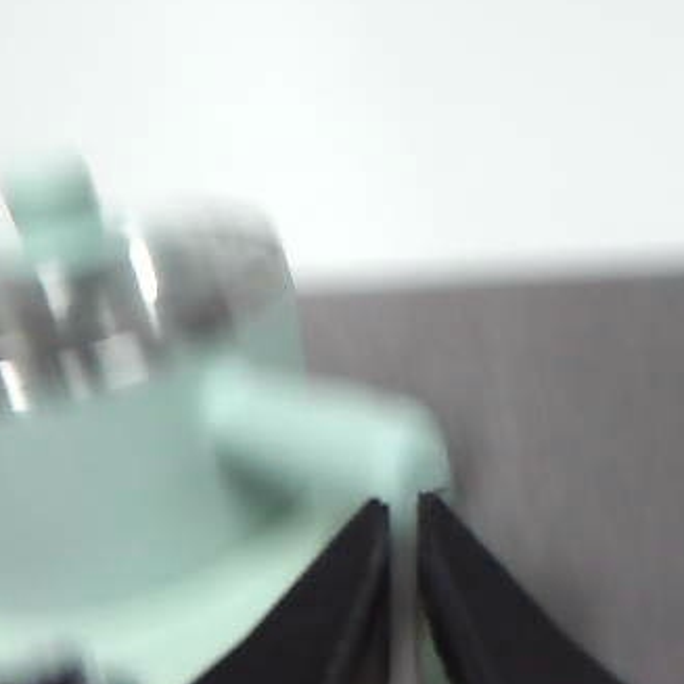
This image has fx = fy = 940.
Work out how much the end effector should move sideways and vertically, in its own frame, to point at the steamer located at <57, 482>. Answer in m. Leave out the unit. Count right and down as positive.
-0.109, 0.090
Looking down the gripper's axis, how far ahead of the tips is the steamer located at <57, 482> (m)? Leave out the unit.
0.156
